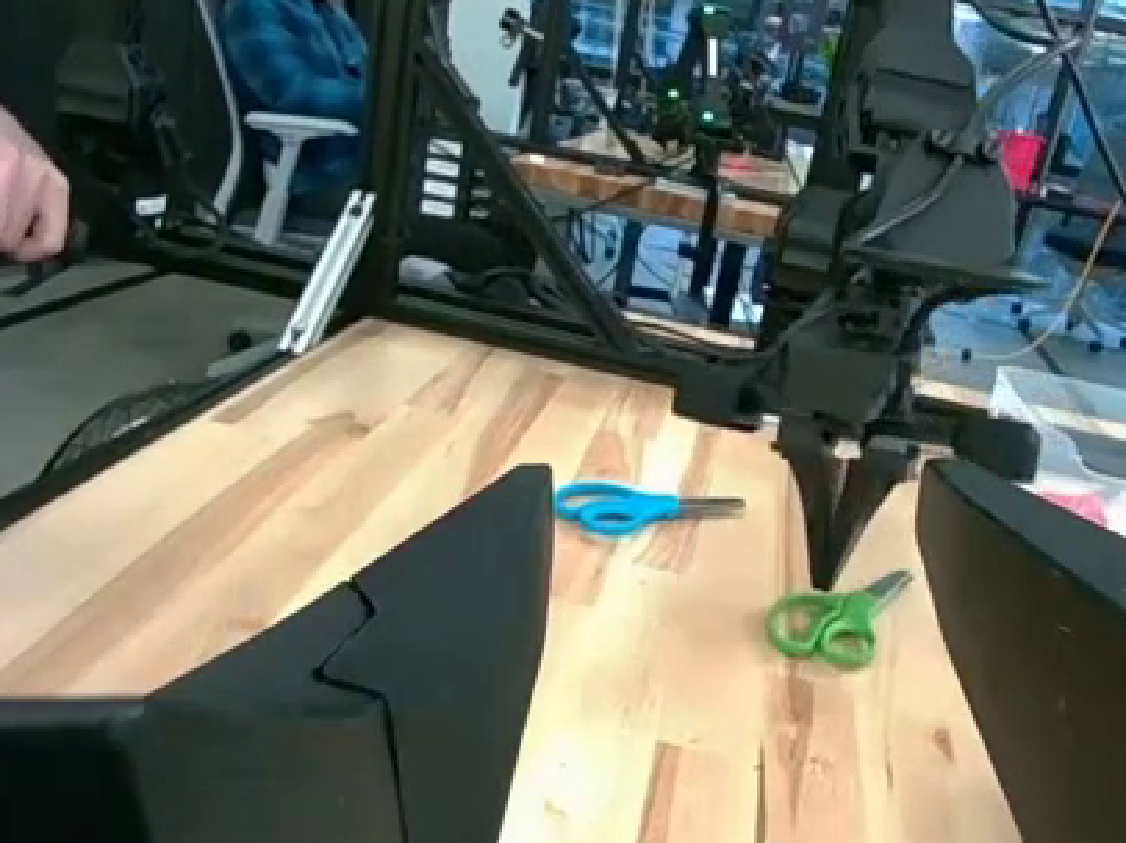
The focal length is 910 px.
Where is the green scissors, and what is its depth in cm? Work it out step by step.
Position in the image: (822, 625)
Edges: (837, 596), (853, 667)
Size in the image = sqrt((853 - 837)^2 + (667 - 596)^2) = 73 px
Physical size: about 3.8 cm
Distance from the camera = focal length * physical size / size in the image = 910 * 3.8 / 73 = 47.4 cm
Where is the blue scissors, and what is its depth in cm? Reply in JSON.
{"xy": [605, 506], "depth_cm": 54.1}
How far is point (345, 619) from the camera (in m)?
0.067
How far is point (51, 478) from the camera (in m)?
0.463
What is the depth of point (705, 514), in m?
0.565
